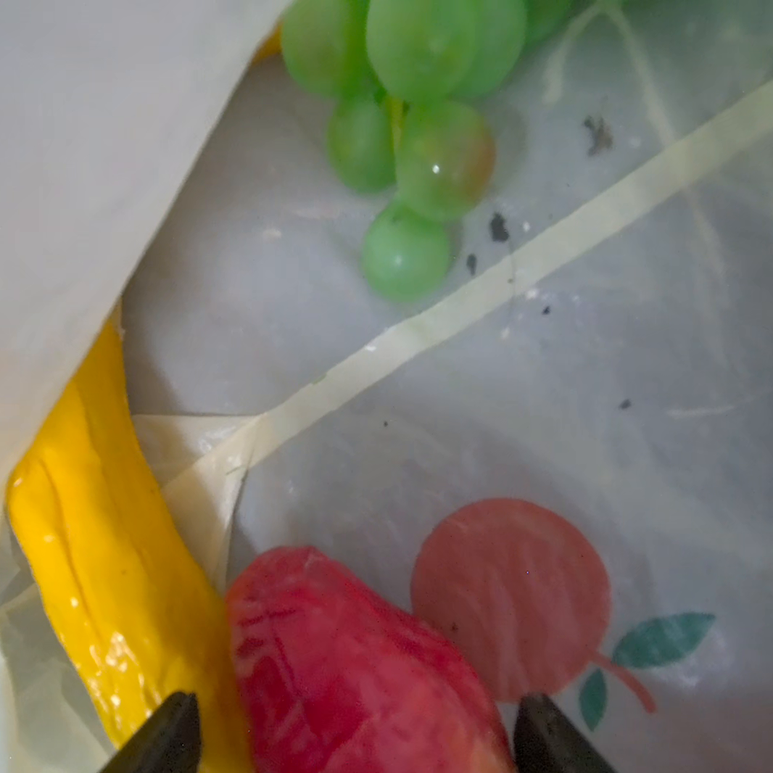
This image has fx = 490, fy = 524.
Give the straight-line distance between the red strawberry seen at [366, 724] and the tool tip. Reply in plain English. 1.7 cm in a straight line.
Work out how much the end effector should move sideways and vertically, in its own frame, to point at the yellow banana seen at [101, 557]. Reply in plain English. Move 5.2 cm to the left and 2.2 cm up.
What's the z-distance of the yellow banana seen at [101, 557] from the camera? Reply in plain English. About 10.0 cm from the camera.
